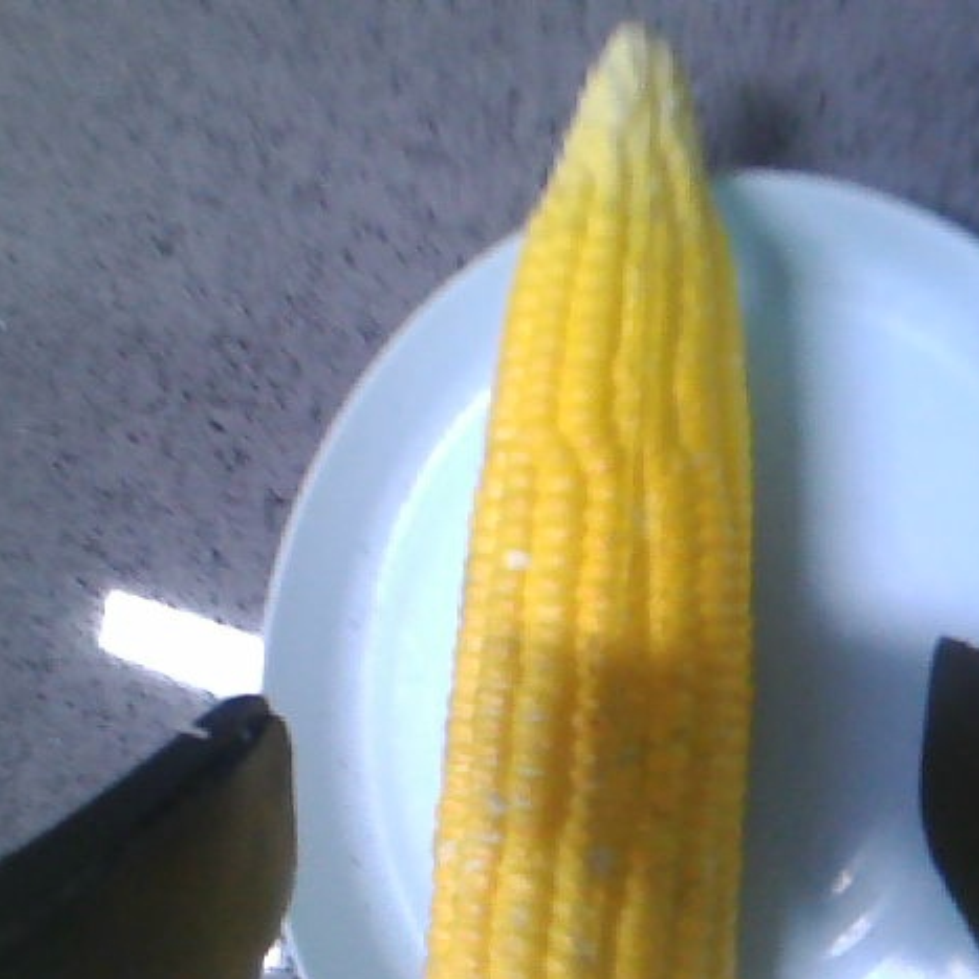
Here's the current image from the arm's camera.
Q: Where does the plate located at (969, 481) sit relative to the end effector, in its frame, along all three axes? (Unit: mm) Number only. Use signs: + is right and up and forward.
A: 57, 12, 59
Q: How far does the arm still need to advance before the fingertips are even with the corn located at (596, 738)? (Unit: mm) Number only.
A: 22
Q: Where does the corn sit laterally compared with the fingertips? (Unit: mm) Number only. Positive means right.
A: -3
